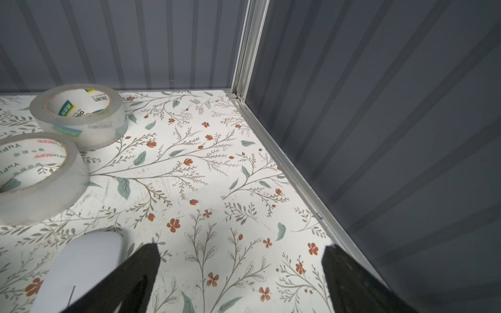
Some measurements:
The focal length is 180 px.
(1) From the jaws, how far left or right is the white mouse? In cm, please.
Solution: 16.2 cm to the left
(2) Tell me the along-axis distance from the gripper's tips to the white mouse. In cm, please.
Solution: about 5.4 cm
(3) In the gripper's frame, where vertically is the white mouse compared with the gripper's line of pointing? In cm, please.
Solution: 8.5 cm down
